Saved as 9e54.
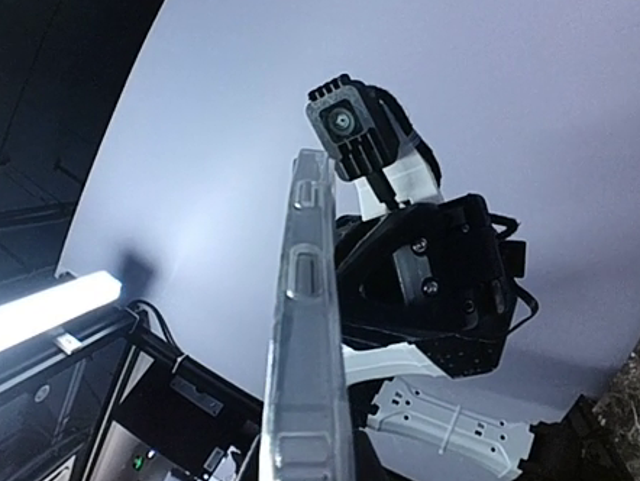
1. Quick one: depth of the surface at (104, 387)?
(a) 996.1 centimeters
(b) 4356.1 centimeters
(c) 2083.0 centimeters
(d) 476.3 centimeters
d
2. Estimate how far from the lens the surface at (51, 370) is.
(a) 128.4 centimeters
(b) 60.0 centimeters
b
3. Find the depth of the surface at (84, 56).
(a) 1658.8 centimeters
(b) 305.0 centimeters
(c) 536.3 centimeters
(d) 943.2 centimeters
b
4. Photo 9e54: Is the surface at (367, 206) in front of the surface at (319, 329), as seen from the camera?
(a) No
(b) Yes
a
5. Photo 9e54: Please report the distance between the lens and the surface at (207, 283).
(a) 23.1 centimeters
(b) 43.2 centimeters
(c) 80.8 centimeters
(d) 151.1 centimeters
c
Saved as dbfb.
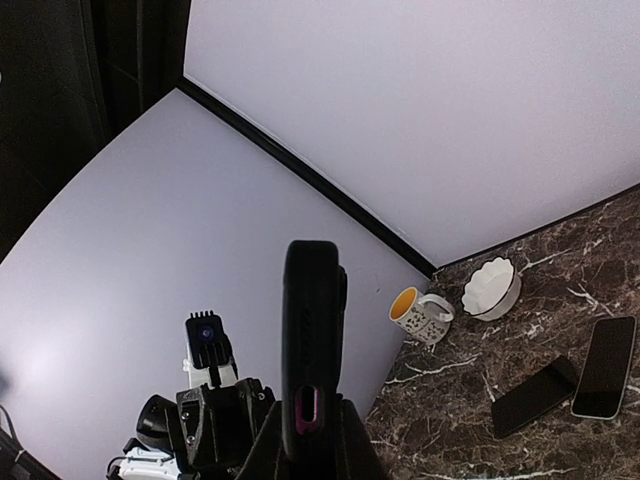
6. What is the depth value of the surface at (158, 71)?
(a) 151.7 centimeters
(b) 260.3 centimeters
b
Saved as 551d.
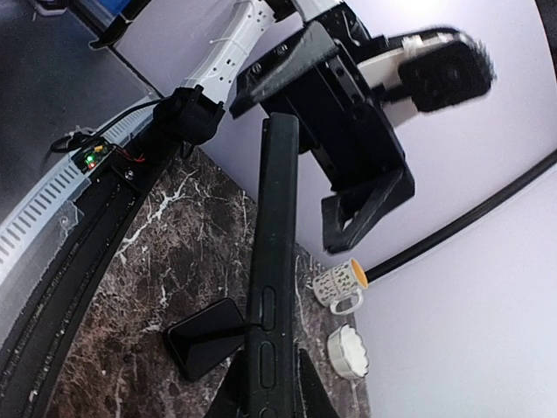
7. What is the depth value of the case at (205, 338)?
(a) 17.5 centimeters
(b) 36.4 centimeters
b
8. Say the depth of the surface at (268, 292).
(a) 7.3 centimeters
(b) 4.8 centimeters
a
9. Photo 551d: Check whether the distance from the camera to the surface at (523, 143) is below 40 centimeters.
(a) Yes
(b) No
b
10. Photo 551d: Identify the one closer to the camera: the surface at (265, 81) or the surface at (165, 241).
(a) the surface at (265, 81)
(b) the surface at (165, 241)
a
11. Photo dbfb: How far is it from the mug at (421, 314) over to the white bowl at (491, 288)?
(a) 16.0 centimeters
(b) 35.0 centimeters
a
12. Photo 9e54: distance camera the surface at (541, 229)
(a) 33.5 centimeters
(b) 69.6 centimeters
b
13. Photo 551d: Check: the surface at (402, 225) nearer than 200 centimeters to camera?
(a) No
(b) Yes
b
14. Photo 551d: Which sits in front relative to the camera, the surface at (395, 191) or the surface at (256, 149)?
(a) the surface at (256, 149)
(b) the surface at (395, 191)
b
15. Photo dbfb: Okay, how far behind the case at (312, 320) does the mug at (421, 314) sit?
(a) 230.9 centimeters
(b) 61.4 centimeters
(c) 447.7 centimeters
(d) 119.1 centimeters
b
